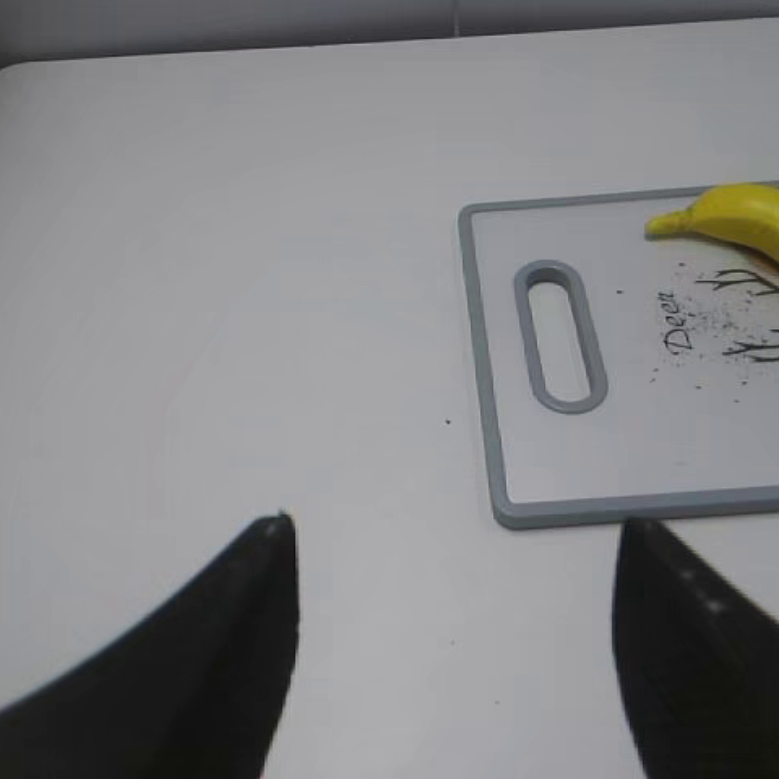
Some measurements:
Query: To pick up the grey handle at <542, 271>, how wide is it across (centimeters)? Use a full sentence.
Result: For the grey handle at <542, 271>, the width is 3.8 centimeters.
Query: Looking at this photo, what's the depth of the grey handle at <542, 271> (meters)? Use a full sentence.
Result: Looking through the camera, the grey handle at <542, 271> is about 0.465 meters away.
